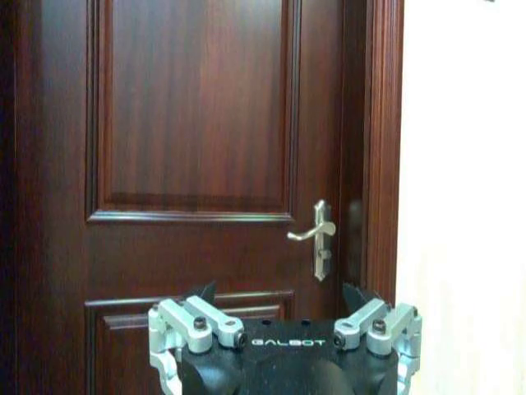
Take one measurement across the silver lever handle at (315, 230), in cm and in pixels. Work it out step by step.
Actual span ≈ 11.2 cm
Edges: (287, 236), (335, 227)
Span in the image = √((335 − 287)² + (236 − 227)²) = 49 px
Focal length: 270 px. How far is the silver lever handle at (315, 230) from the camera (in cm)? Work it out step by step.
Depth = focal length × actual span / span in the image = 270 × 11.2 / 49 = 61.7 cm
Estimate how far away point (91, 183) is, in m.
0.539
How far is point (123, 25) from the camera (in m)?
0.551
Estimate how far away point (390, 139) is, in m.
0.568
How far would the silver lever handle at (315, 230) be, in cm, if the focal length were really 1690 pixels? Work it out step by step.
Depth = focal length × actual span / span in the image = 1690 × 11.2 / 49 = 386.3 cm
